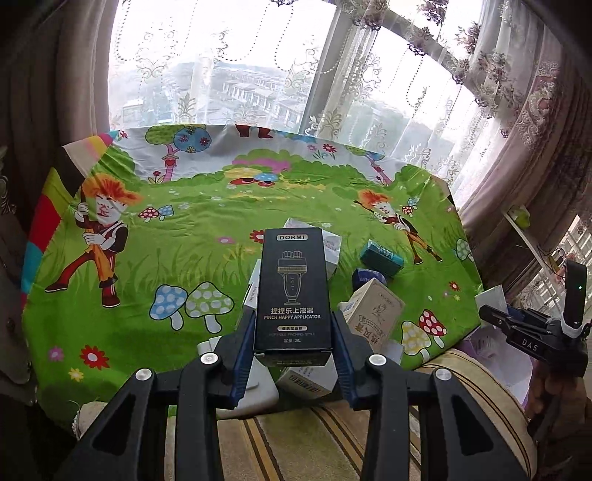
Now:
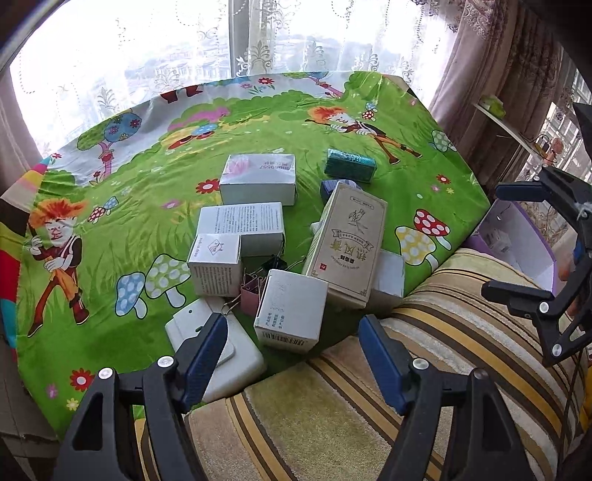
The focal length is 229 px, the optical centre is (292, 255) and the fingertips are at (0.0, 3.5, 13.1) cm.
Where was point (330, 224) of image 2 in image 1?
[359, 311]
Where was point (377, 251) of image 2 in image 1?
[386, 339]
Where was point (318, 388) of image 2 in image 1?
[317, 430]
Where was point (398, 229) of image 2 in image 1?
[404, 323]
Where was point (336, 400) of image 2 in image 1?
[330, 441]
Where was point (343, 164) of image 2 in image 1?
[378, 258]
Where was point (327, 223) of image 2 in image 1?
[357, 309]
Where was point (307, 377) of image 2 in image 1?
[310, 420]
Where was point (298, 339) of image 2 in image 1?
[315, 387]
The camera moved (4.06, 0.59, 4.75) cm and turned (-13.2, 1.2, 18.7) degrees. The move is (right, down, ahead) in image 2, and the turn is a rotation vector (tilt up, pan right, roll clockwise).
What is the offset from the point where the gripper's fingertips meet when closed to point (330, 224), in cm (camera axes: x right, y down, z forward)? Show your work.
Match in image 1: (359, 311)
Lens distortion: too large to triangulate
Depth by eye: about 17.7 cm
Right of the camera = (x - centre x) * depth / focal length = (330 - 292) * 17.7 / 229 = 2.9 cm
Down from the camera = (y - centre y) * depth / focal length = (224 - 255) * 17.7 / 229 = -2.4 cm
Offset = (right, down, depth) - fingertips = (2.9, -2.4, 17.7) - (0.0, 3.5, 13.1) = (2.9, -5.9, 4.6) cm
Is that point where the fingertips would close? no
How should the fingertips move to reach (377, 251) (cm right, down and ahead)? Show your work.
Match in image 1: (386, 339)
Lens distortion: too large to triangulate
Depth by eye: about 17.5 cm
Right of the camera: about 6.9 cm
Down from the camera: about -0.4 cm
Offset = (right, down, depth) - fingertips = (6.9, -0.4, 17.5) - (0.0, 3.5, 13.1) = (6.9, -3.9, 4.4) cm
Is that point where the fingertips would close? no
